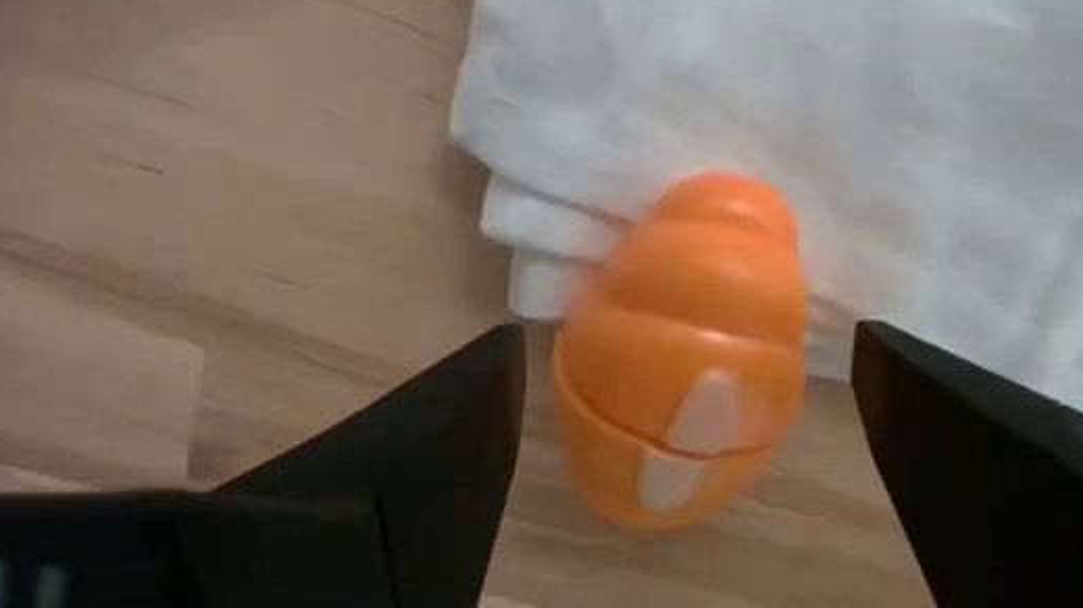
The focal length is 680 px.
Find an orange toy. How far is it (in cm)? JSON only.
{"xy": [677, 369], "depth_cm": 10.5}
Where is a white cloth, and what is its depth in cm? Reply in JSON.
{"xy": [900, 34], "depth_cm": 11.8}
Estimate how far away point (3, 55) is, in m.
0.131
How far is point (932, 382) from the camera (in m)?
0.081
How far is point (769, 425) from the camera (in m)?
0.111
